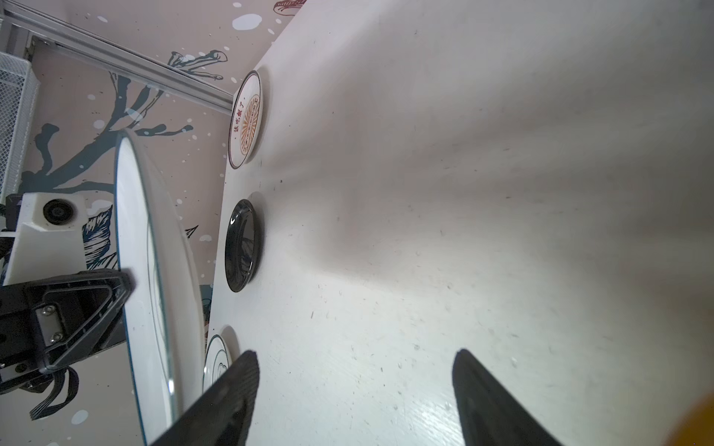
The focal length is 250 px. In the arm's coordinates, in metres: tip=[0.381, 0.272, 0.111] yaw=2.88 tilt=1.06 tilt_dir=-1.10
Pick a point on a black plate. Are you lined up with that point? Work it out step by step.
Black plate: pixel (244, 243)
Spot straight below the gripper: (469, 331)
Offset right in the image ≈ -0.376 m
Offset up in the image ≈ 0.090 m
Image right, in the arm's axes = (cos(yaw), sin(yaw)) = (cos(2.88), sin(2.88)) = (-0.966, 0.259)
Image up, in the arm's axes = (-sin(yaw), cos(yaw)) = (-0.259, -0.966)
Move = offset right × image right + offset up × image up = -0.376 × (-0.966, 0.259) + 0.090 × (-0.259, -0.966) = (0.340, -0.184) m
Goal = tip + move = (0.381, 0.272) + (0.340, -0.184) = (0.721, 0.088) m
Distance to move = √(0.340² + (-0.184)²) = 0.387 m
Lined up (within 0.02 m)? 0.387 ≥ 0.02, so no
